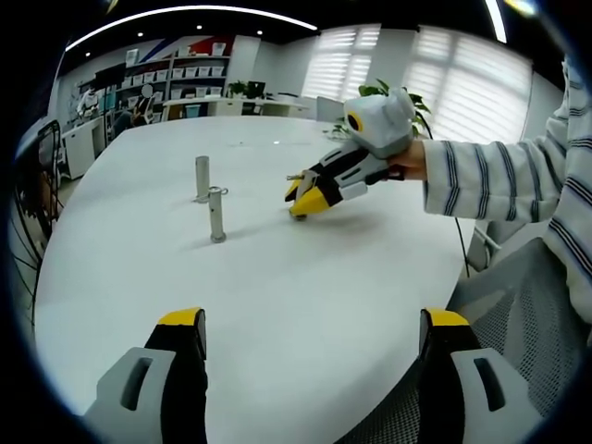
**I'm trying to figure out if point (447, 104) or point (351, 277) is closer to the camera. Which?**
I'd say point (351, 277).

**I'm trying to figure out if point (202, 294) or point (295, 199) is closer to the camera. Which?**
I'd say point (202, 294).

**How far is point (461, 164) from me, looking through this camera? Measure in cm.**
Roughly 18.7 cm from the viewpoint.

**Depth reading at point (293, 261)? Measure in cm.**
Maybe 21.1 cm.

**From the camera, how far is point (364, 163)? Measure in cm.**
About 22.4 cm from the camera.

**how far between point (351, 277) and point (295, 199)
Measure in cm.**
My estimate is 12.5 cm.

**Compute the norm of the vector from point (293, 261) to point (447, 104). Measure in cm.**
About 266.3 cm apart.

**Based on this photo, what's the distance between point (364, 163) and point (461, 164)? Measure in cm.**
They're about 13.3 cm apart.

